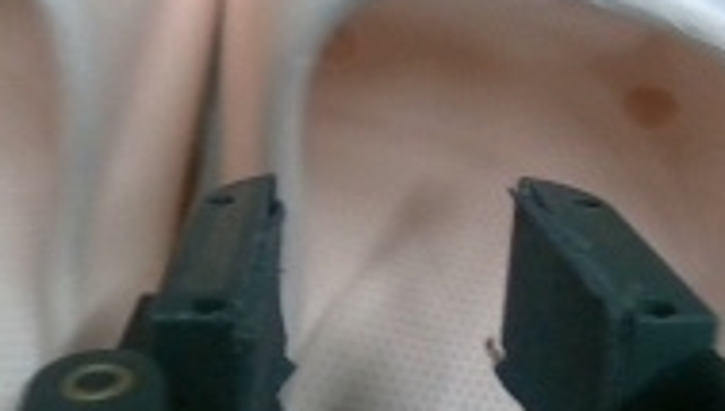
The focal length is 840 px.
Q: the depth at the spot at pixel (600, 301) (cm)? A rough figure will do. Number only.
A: 8
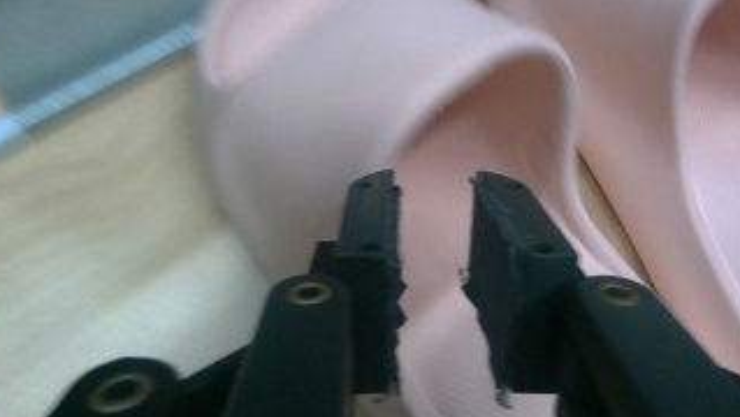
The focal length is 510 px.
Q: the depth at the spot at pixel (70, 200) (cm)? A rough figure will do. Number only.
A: 19
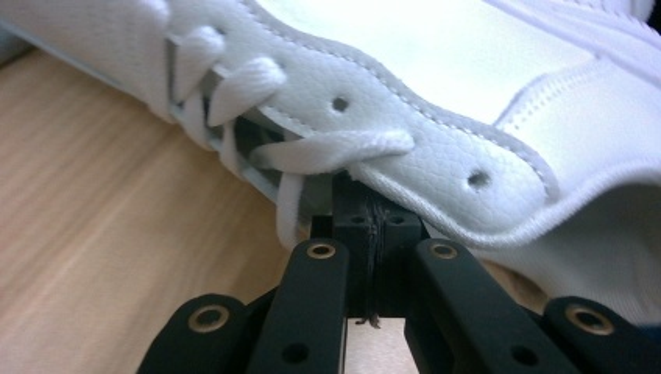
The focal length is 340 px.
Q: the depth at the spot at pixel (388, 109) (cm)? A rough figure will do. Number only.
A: 8
